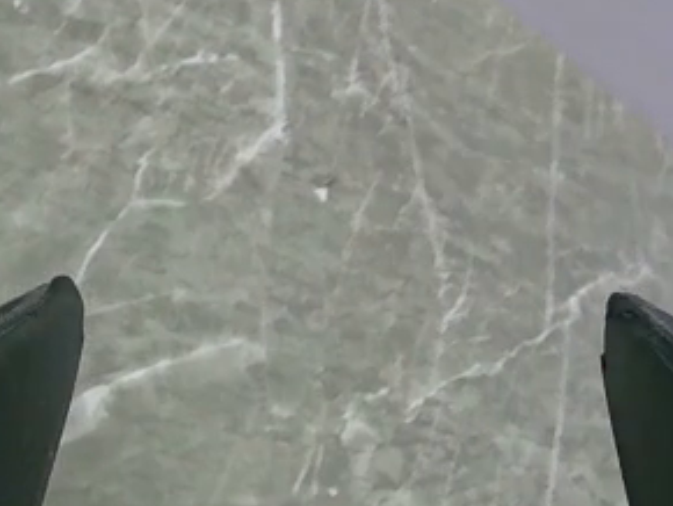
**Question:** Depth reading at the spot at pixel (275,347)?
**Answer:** 16.7 in.

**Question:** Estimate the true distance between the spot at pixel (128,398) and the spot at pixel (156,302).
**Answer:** 1.8 in.

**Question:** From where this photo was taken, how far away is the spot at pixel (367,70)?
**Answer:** 22.5 in.

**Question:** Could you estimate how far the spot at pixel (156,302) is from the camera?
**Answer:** 15.3 in.

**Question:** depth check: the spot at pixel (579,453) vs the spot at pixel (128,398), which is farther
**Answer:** The spot at pixel (579,453).

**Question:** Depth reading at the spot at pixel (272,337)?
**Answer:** 16.8 in.

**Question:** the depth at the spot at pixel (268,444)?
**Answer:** 15.7 in.

